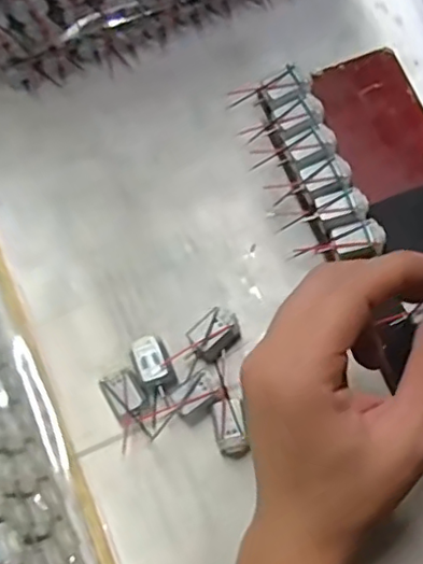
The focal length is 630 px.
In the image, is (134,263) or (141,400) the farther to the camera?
(134,263)

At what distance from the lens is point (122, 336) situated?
372mm

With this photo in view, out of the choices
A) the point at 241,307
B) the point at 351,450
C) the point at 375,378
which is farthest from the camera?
the point at 241,307

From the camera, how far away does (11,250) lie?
0.397 meters

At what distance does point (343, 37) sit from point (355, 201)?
0.465 feet

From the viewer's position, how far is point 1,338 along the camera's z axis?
37.4cm

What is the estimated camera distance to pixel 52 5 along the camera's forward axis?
1.250 ft

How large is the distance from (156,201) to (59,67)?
0.106 metres

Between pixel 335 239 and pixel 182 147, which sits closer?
pixel 335 239

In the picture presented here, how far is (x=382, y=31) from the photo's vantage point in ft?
1.363

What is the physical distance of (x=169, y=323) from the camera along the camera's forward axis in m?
0.371

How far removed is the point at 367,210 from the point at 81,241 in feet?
0.558

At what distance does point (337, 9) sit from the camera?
0.426 m

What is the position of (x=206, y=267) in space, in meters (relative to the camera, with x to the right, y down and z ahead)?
(-0.001, -0.007, 0.379)

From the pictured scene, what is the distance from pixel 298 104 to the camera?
359 millimetres

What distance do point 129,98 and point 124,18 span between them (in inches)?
1.76

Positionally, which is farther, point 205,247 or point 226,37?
point 226,37

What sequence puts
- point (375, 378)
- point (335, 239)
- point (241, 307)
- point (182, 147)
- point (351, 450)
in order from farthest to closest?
1. point (182, 147)
2. point (241, 307)
3. point (335, 239)
4. point (375, 378)
5. point (351, 450)

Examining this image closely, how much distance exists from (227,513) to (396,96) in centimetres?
25.5

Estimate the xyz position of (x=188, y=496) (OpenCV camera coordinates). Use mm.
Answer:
(-11, 117, 338)

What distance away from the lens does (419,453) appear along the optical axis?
0.753 feet

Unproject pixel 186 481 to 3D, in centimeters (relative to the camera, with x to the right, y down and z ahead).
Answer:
(-1.3, 10.9, 34.1)

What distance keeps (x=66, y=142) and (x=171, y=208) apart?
0.079 metres
